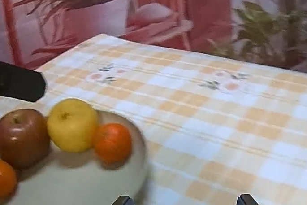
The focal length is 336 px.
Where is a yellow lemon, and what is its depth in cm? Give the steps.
Position in the image: (73, 123)
Opposite edges: (63, 150), (80, 99)
Apparent size = sqrt((80 - 63)**2 + (150 - 99)**2) = 54 px
Physical size ~ 5.4 cm
Depth = focal length * physical size / apparent size = 336 * 5.4 / 54 = 33.6 cm
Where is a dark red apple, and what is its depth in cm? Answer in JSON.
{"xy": [22, 136], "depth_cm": 31.2}
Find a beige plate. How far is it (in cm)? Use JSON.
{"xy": [67, 196], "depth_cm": 30.2}
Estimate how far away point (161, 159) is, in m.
0.337
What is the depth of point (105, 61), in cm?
55.6
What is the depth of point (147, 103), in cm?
43.0
